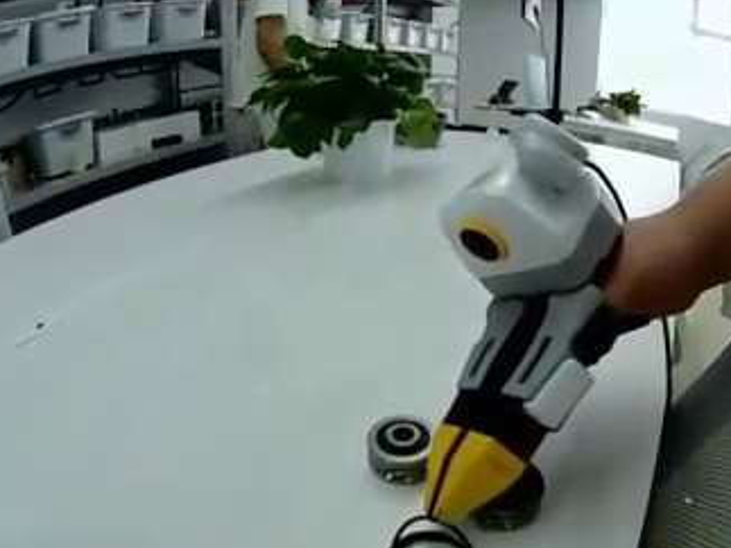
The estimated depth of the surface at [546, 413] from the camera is 195mm.
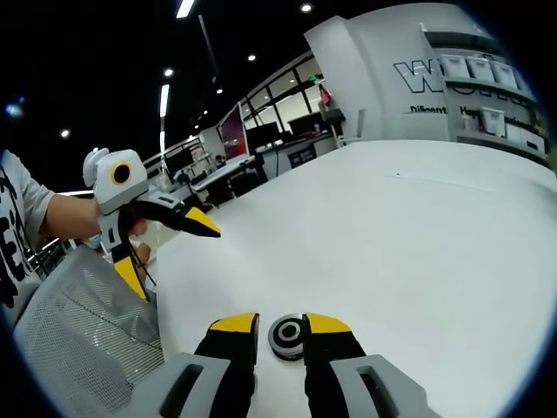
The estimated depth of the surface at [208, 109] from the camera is 3497mm.
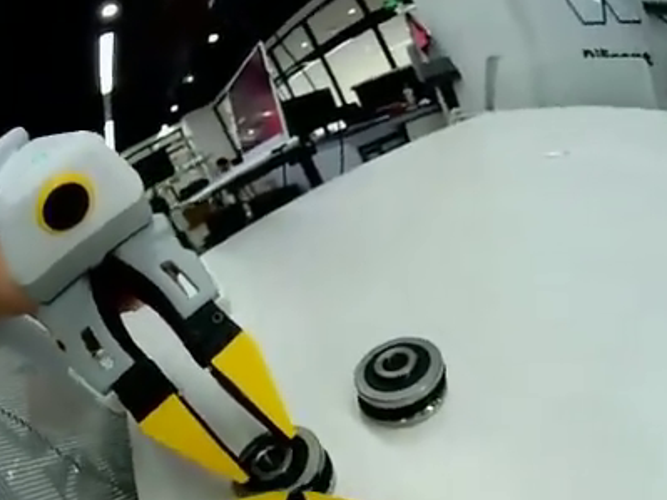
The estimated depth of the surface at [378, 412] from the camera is 142mm.
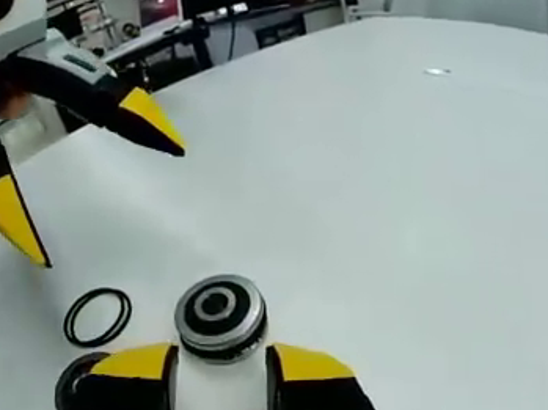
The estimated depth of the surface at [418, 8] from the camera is 1647mm.
